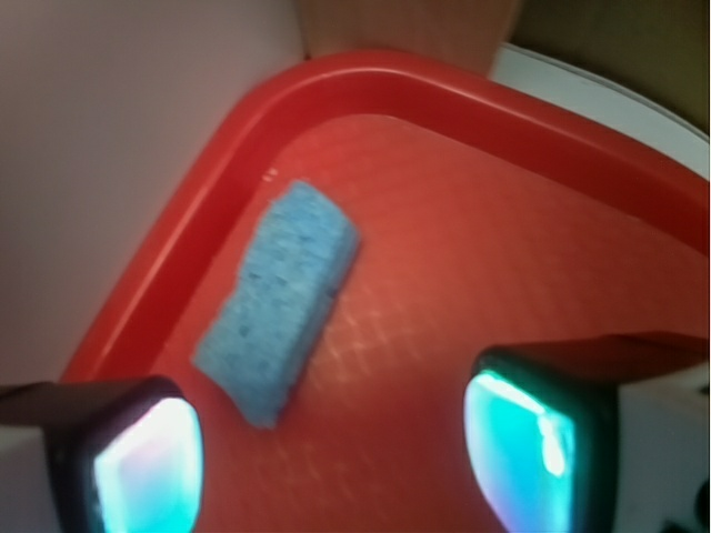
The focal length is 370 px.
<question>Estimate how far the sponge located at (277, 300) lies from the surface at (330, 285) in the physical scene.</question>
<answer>0.017 metres</answer>
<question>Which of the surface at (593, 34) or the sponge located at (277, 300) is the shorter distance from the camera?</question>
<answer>The sponge located at (277, 300)</answer>
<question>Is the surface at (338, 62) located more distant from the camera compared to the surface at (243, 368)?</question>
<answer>Yes</answer>
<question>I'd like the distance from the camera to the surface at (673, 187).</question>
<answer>0.106 metres</answer>
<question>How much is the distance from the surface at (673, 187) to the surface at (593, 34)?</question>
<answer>0.069 metres</answer>
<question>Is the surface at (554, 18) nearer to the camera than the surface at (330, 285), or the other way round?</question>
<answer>The surface at (330, 285)</answer>
